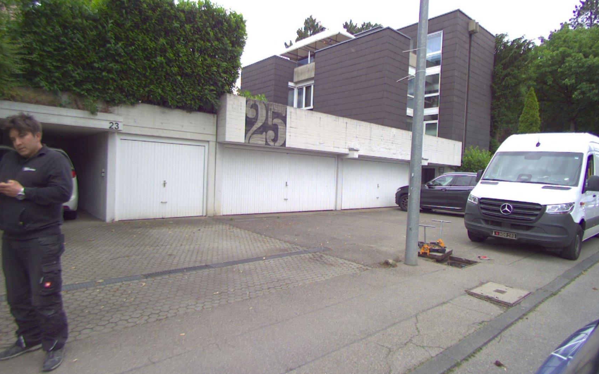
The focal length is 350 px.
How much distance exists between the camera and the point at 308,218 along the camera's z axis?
1077 centimetres

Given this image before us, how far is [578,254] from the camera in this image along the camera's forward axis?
7011 mm

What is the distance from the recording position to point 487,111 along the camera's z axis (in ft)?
76.5

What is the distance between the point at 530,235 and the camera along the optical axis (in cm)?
684

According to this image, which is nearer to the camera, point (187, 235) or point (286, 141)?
point (187, 235)

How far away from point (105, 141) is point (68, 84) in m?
1.46

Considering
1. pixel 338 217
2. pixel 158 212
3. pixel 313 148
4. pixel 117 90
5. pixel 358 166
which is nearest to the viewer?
pixel 117 90

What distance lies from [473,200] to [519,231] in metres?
1.23

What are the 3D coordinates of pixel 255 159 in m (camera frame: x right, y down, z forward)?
(-1.44, -0.86, 11.32)

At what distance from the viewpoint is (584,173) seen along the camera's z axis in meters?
7.21

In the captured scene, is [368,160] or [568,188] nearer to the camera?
[568,188]

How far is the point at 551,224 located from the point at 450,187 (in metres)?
6.95

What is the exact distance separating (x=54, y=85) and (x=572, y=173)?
38.2 ft

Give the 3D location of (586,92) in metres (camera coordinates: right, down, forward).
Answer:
(25.80, -8.20, 32.83)

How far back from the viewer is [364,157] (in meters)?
15.1

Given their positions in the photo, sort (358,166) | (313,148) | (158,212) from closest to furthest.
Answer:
(158,212)
(313,148)
(358,166)

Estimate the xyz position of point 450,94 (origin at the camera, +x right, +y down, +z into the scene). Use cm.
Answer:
(859, -508, 2037)

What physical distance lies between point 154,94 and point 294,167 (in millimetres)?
5385

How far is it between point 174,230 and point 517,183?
24.1ft

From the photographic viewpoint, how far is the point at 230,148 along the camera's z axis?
10.7 metres

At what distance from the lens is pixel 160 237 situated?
6877 mm

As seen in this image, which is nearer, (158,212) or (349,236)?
(349,236)

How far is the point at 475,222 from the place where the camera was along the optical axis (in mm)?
7653
